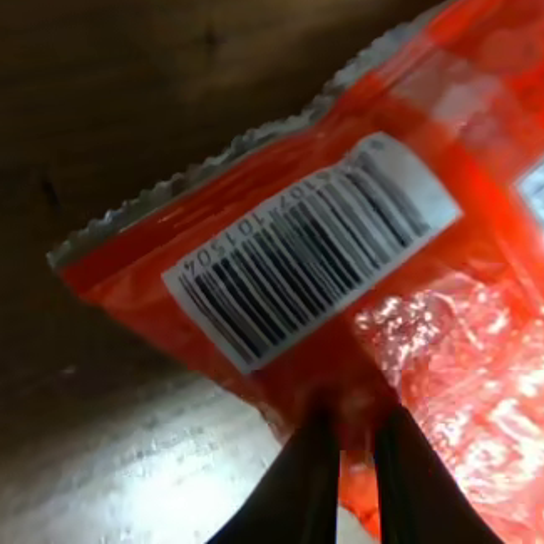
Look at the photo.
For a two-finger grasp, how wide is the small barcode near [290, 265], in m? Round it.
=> 0.02 meters, roughly.
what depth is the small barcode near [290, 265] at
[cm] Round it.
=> 8 centimeters or so.
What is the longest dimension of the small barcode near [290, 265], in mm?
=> Probably 43 millimeters.
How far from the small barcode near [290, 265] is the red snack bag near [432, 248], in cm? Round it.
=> It comes to 2 centimeters.
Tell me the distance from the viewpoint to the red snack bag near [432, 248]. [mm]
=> It's roughly 86 millimeters from the lens.
